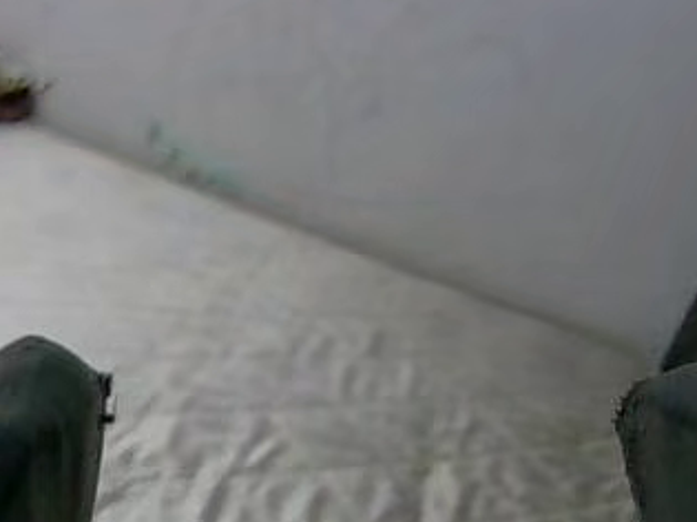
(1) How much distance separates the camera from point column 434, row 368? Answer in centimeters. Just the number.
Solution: 111.1
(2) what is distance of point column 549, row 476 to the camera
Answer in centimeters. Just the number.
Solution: 95.6
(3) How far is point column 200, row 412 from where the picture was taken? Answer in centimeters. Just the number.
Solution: 84.6
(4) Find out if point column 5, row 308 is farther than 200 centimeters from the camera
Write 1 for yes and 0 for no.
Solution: 0
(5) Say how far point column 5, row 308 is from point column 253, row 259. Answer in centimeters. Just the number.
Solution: 40.6
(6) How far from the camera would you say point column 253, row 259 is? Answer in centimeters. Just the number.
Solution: 123.9
